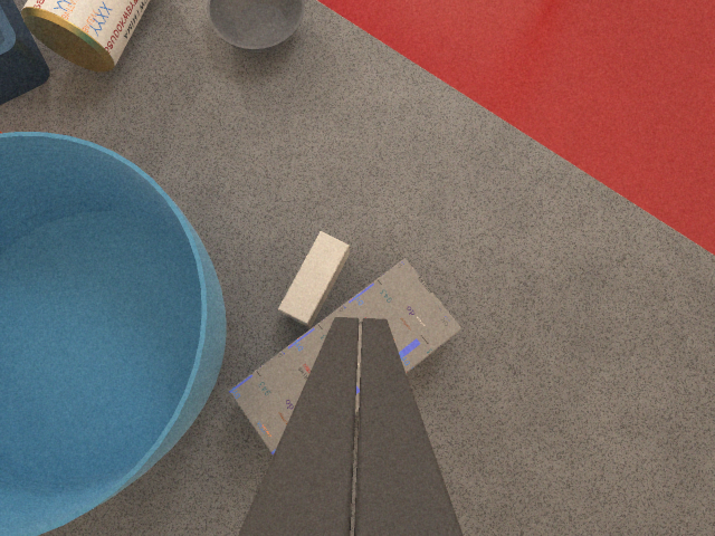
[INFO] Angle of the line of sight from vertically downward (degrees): 12
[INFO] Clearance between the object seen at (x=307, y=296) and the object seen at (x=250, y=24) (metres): 0.171
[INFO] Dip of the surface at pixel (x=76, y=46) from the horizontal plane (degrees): 90
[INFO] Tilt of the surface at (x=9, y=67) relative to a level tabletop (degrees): 90
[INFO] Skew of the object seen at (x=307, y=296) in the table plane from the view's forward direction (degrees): 25
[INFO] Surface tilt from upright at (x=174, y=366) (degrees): 90
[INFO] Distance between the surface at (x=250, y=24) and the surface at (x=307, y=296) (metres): 0.268
